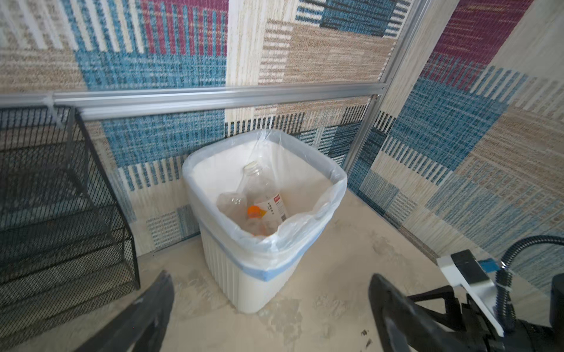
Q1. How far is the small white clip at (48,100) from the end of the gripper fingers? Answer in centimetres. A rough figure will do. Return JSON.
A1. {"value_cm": 34}

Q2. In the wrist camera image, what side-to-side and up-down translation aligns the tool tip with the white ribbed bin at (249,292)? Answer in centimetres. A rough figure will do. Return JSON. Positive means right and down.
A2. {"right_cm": -3, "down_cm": 25}

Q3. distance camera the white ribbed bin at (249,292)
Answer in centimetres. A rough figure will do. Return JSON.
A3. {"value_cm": 35}

